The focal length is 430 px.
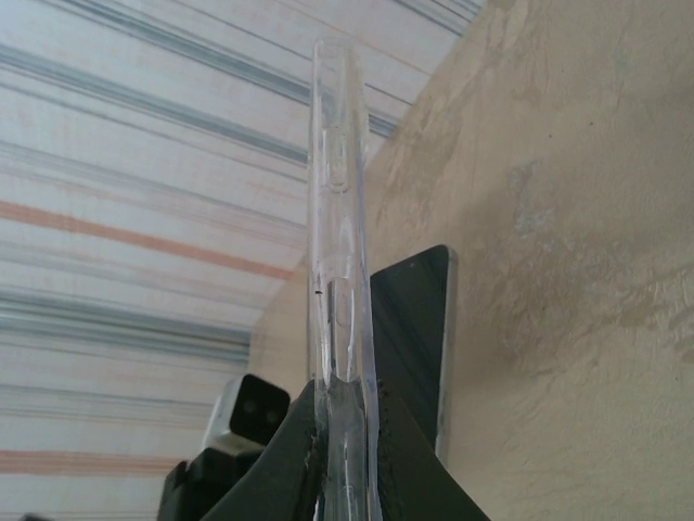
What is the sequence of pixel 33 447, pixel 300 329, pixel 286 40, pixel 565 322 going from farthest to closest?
pixel 33 447, pixel 300 329, pixel 286 40, pixel 565 322

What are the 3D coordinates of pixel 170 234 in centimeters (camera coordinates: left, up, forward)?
(26.8, 3.5, 65.7)

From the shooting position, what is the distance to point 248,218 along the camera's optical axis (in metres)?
0.63

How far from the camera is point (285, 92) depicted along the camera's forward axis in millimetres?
458

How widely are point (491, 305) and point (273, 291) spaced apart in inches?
22.26

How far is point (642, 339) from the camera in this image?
0.20 metres

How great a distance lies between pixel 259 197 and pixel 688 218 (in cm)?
48.9

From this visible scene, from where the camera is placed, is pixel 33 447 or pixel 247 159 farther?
pixel 33 447

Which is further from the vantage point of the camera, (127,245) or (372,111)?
(127,245)

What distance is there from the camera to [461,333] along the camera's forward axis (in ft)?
1.02

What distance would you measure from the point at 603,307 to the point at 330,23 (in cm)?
33.8

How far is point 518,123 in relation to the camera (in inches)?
12.07

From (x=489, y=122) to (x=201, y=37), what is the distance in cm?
28.1

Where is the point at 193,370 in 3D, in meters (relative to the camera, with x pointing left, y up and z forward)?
(0.318, -0.238, 0.898)

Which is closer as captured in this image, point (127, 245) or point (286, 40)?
point (286, 40)

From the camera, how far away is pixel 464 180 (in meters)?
0.35

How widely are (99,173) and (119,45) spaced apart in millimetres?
196

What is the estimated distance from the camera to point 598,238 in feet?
0.75

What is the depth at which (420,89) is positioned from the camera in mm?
457

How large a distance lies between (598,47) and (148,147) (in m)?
0.47

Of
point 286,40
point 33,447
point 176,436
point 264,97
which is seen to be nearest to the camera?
point 286,40

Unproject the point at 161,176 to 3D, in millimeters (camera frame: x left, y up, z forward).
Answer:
(240, 106, 556)

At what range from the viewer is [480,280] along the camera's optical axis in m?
0.31
